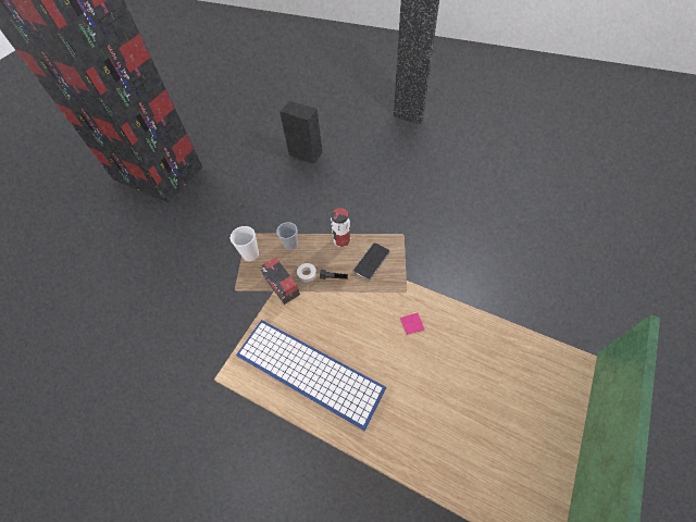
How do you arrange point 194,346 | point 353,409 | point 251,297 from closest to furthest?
point 353,409, point 194,346, point 251,297

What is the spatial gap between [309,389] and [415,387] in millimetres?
299

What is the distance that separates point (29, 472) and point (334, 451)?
57.22 inches

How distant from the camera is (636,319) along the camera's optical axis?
2.18 m

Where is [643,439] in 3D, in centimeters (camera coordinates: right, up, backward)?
(58.8, -35.6, -79.2)

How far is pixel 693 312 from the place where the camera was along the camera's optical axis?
218.8 cm

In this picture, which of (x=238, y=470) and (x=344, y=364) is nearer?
(x=344, y=364)

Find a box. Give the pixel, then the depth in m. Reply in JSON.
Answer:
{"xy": [280, 281], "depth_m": 1.243}

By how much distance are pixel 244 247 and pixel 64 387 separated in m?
1.60

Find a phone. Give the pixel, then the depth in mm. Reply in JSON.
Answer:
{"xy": [371, 261], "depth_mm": 1344}

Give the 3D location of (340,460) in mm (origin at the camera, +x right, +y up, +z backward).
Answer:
(-33, -936, -1864)

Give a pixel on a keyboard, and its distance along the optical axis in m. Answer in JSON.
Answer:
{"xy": [313, 374], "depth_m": 1.138}

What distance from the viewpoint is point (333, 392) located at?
1.11 m

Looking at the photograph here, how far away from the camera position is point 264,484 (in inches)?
71.80

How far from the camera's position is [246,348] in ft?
3.89

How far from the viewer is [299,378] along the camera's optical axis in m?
1.13

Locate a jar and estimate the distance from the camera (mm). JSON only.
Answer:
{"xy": [340, 227], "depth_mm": 1293}

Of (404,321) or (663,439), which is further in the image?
(663,439)

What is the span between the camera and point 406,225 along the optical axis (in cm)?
259.8

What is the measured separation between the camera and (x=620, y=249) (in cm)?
242.9

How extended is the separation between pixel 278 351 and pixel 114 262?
6.195ft
